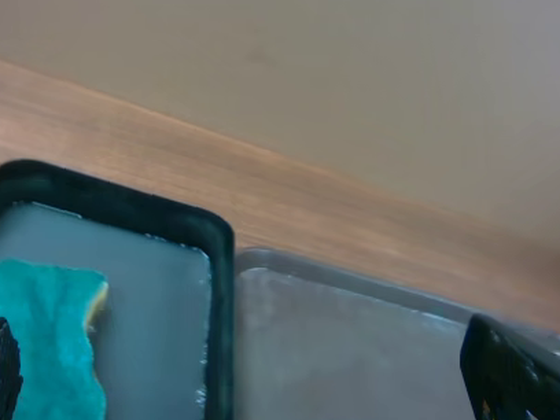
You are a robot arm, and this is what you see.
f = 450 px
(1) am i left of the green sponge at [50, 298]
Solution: No.
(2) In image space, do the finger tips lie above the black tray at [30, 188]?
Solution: No.
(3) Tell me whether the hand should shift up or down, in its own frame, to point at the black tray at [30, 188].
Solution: Down.
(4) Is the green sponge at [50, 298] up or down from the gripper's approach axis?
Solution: Down.
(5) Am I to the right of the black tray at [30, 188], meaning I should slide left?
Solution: Yes.
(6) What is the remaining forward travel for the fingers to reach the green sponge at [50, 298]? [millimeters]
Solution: 132 millimeters.
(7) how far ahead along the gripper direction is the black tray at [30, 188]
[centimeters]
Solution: 25 centimeters.
